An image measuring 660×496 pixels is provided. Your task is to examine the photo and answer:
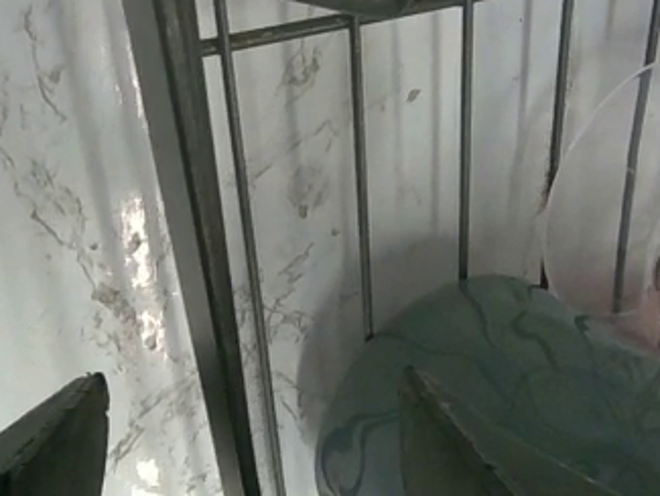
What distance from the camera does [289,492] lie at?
251 mm

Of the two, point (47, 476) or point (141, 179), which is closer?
point (47, 476)

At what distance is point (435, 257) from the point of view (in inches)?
9.53

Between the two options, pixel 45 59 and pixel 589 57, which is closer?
pixel 45 59

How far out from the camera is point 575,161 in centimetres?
25.6

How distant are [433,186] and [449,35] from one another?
4.2 centimetres

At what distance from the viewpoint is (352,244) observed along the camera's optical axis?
0.226 metres

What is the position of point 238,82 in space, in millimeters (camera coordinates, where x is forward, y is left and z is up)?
(192, 22, 40)

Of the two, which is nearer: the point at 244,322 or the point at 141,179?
the point at 141,179

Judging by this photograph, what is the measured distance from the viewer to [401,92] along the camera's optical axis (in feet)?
0.706

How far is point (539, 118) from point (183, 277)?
11.5 centimetres

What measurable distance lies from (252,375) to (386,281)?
0.048 m

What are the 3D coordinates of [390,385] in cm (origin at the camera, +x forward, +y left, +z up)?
(19.7, -1.5, -3.4)

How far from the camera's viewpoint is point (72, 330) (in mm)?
194

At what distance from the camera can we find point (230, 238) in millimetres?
207

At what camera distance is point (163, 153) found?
0.189 meters

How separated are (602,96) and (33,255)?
0.566 ft

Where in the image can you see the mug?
(555, 403)
